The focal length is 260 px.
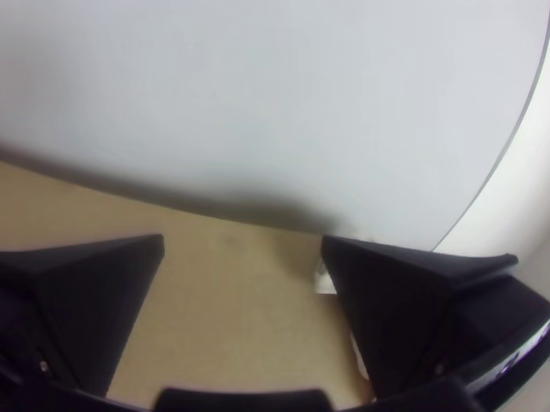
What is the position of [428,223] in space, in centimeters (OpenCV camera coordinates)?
(41.3, 5.7, 62.0)

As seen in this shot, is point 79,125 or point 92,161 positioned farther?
point 92,161

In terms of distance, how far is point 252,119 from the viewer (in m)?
0.421

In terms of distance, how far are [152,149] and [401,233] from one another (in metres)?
0.624

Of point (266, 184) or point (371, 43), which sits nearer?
point (371, 43)

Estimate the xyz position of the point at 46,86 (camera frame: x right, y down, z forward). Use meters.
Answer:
(-0.447, -0.224, 0.328)

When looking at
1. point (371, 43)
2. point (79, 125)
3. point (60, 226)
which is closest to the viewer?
point (60, 226)

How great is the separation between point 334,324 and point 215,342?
0.157m

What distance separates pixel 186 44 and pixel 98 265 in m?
0.381

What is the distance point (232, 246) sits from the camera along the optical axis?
1.234 ft

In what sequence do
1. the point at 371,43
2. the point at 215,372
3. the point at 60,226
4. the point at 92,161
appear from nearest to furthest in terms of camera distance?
the point at 215,372 → the point at 60,226 → the point at 371,43 → the point at 92,161

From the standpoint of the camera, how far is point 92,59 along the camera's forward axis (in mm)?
314

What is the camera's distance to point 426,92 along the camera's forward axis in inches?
15.12

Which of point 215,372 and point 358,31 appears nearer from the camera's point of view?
point 215,372

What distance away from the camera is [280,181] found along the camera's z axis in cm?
51.4

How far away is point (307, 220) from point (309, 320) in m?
0.295

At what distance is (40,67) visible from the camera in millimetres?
297

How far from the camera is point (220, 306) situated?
303mm

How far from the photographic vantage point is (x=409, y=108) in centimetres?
40.7

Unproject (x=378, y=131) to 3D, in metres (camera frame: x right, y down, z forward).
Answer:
(0.192, -0.130, 0.440)

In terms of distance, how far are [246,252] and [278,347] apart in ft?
0.481

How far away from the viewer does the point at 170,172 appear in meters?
0.490

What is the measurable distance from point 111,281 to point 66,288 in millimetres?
20
